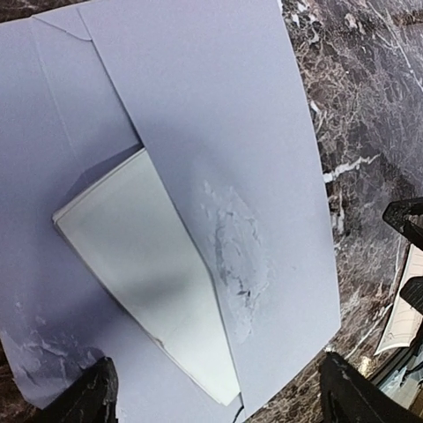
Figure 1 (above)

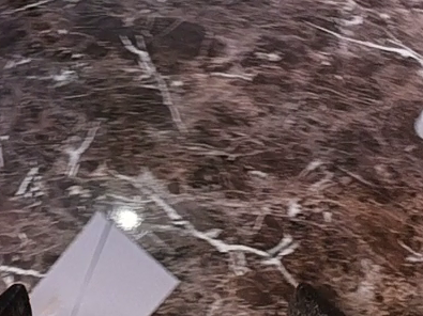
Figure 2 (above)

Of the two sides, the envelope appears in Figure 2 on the left.
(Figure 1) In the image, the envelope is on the left.
